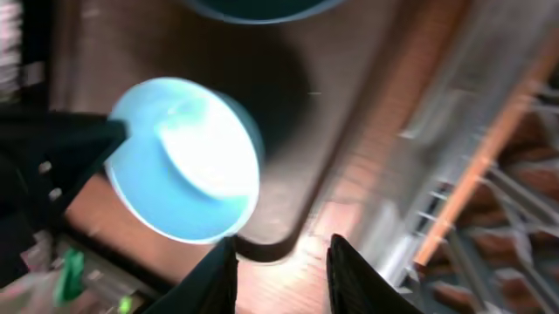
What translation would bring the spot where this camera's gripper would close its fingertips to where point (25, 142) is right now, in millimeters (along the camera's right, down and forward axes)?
(-131, -42, 52)

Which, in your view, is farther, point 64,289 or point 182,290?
point 64,289

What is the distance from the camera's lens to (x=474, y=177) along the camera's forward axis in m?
0.19

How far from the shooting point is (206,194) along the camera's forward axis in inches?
9.44

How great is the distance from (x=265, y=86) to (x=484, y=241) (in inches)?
8.25

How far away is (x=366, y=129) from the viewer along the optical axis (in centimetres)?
22.2

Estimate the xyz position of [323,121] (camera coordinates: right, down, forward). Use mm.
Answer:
(38, -28, 233)

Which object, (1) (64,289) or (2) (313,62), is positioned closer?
(2) (313,62)

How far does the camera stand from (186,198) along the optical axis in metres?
0.24

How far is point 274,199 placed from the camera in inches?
10.40

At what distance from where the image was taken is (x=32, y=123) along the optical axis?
16.1cm

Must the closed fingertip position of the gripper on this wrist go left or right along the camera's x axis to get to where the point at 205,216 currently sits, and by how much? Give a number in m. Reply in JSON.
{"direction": "left", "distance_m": 0.056}

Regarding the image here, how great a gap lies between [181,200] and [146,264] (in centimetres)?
16.4

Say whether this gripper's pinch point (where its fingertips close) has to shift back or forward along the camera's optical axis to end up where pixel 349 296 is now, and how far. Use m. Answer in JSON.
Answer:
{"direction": "back", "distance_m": 0.027}

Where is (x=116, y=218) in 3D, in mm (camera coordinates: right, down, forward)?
(-192, 75, 337)

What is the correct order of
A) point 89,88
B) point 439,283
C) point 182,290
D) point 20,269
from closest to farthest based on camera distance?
point 182,290 < point 20,269 < point 439,283 < point 89,88

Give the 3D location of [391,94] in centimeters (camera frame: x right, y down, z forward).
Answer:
(8.6, -4.6, 21.2)

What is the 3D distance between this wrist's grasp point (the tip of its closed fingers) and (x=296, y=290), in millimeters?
216

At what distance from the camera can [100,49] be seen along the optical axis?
0.28m

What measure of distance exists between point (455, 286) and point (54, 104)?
1.408 ft

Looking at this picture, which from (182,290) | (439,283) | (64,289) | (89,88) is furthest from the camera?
(64,289)

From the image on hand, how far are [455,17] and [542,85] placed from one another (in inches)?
2.69

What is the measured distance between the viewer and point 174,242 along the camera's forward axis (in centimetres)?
31.8

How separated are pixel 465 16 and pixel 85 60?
1.124 feet

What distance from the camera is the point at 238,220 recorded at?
7.75 inches

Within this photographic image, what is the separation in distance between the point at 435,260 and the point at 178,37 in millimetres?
287
